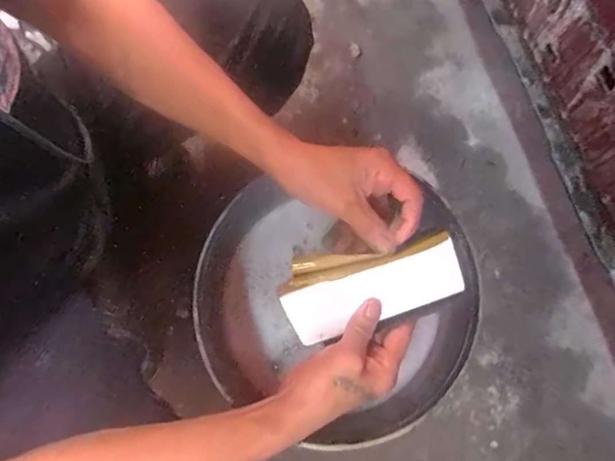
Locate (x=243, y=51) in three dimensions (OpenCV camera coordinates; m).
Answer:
(-0.088, -0.246, 0.553)

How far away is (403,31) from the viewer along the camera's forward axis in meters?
0.828

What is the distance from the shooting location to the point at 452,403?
0.674m

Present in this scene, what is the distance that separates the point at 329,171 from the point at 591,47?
0.783 feet

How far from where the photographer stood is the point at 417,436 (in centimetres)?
66.4

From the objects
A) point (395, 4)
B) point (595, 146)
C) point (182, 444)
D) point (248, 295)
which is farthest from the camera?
point (395, 4)

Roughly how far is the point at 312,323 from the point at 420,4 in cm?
78.2

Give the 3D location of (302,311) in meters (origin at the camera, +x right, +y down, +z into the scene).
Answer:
(-0.005, 0.077, 0.382)

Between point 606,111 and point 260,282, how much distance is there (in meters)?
0.391

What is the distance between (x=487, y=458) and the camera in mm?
658

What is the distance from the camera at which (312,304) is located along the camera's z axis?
385 mm

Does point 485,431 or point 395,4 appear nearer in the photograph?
point 485,431

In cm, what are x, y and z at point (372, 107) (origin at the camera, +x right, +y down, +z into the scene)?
(13.1, -24.8, 81.0)

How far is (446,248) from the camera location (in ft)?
1.191

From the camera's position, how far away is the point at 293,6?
1.700 ft

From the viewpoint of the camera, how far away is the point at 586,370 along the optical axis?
0.684 metres

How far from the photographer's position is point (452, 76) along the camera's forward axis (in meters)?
0.801

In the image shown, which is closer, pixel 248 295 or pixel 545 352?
pixel 248 295

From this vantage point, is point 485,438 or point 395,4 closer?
point 485,438

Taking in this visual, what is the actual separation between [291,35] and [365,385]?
0.442 meters

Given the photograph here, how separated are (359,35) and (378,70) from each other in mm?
85

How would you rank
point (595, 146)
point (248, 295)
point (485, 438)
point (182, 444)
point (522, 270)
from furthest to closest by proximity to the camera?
point (522, 270)
point (485, 438)
point (248, 295)
point (595, 146)
point (182, 444)

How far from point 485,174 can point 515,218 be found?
0.101 meters
